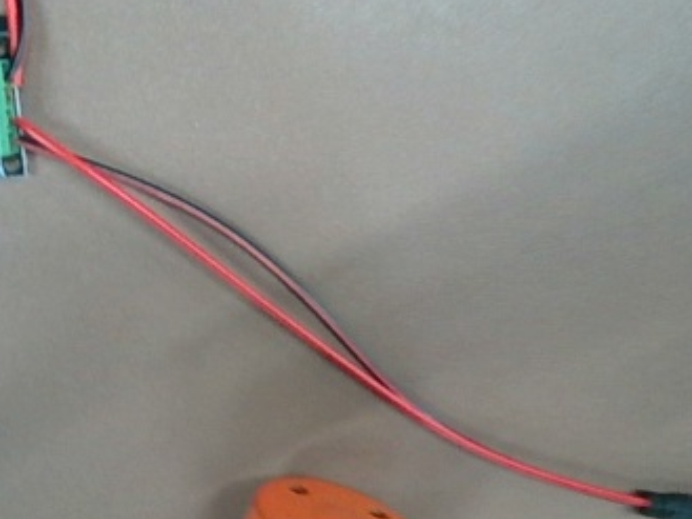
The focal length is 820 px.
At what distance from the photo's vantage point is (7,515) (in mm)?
208

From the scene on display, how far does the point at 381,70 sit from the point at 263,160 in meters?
0.035

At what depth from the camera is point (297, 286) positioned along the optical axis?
0.207 metres

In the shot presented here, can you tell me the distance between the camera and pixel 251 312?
0.207 metres

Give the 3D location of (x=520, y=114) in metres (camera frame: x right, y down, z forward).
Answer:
(0.041, -0.034, 0.207)

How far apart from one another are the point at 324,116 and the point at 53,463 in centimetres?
11.4

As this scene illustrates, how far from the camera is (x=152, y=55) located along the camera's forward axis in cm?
19.2

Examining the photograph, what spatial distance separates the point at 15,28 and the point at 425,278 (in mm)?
114

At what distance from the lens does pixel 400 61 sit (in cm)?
20.0

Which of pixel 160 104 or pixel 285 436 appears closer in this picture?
pixel 160 104

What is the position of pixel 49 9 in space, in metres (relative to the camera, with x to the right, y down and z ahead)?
(-0.067, -0.057, 0.186)

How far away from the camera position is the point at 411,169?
0.206m

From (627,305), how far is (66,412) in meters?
0.150

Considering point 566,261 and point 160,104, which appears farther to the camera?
point 566,261

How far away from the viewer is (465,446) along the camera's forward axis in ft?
0.726

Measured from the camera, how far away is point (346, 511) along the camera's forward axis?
20.3 centimetres

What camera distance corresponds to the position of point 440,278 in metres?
0.212

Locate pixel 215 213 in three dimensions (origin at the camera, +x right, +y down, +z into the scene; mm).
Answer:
(-32, -11, 201)

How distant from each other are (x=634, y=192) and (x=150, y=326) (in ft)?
0.414

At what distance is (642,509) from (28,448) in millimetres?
171

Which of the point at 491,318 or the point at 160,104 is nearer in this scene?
the point at 160,104
